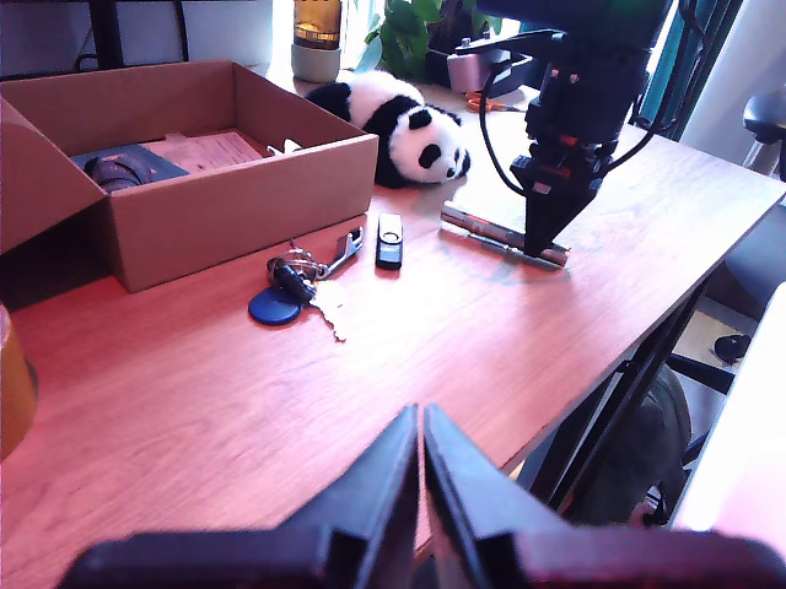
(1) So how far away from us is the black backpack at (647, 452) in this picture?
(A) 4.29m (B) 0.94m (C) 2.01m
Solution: B
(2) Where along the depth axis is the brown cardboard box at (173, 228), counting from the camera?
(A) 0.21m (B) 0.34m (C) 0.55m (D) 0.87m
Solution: B
